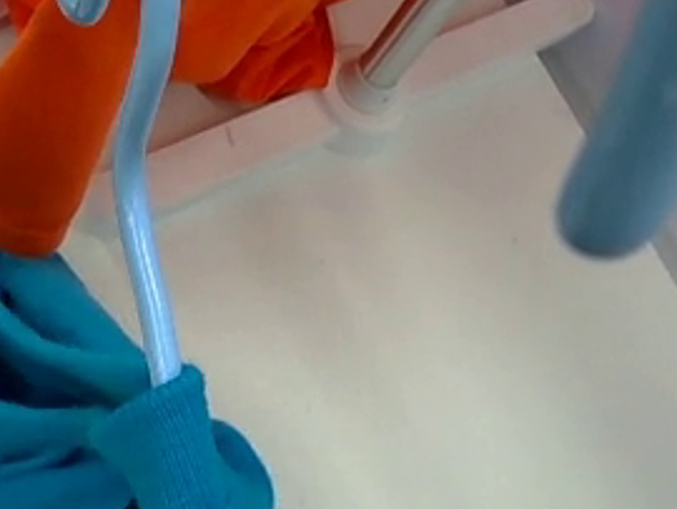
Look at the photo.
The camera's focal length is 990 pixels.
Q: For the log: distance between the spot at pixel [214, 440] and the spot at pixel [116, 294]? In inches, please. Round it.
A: Close to 16 in.
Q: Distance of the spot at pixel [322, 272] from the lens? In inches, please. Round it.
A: Roughly 22 in.
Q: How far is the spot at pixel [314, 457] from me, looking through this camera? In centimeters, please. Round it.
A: It's 53 cm away.
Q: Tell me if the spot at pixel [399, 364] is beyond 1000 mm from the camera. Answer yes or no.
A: no
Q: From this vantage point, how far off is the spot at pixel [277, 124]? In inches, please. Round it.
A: It's about 22 in away.
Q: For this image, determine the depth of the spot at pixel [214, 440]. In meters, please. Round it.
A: Somewhere near 0.11 m.
